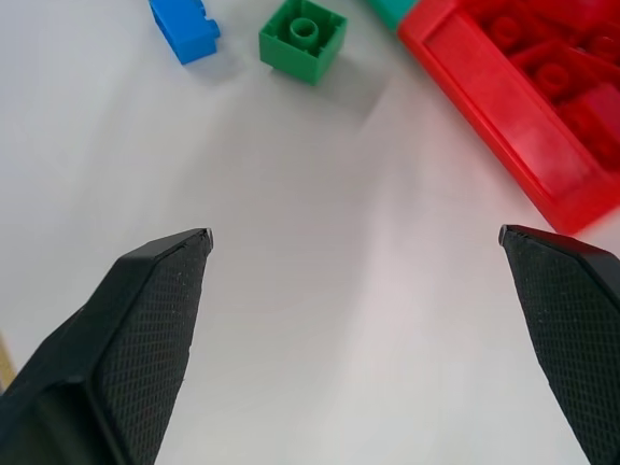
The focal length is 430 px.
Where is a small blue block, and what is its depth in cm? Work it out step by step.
Pixel: (189, 33)
Endpoints: (165, 35), (204, 11)
Size in pixels = sqrt((204 - 165)^2 + (35 - 11)^2) = 46 px
True size ≈ 2.3 cm
Depth = focal length * true size / size in pixels = 430 * 2.3 / 46 = 21.5 cm
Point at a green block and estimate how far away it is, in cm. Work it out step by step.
Pixel: (303, 39)
Endpoints: (268, 23), (336, 55)
Size in pixels = sqrt((336 - 268)^2 + (55 - 23)^2) = 75 px
True size ≈ 3.7 cm
Depth = focal length * true size / size in pixels = 430 * 3.7 / 75 = 21.2 cm
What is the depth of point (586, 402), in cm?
7.1
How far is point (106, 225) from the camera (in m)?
0.183
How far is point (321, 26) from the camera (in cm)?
21.1
